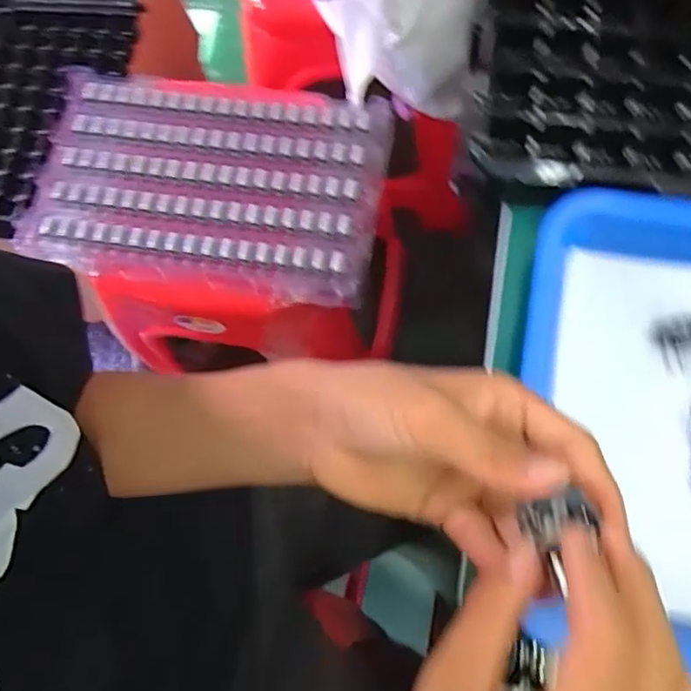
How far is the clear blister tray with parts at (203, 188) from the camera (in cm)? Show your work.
Endpoints: (41, 169), (377, 216)
Real size: about 37.2 cm
Size in pixels = sqrt((377 - 41)^2 + (216 - 169)^2) = 339 px
Focal length: about 610 px
Distance from the camera = focal length * real size / size in pixels = 610 * 37.2 / 339 = 66.9 cm
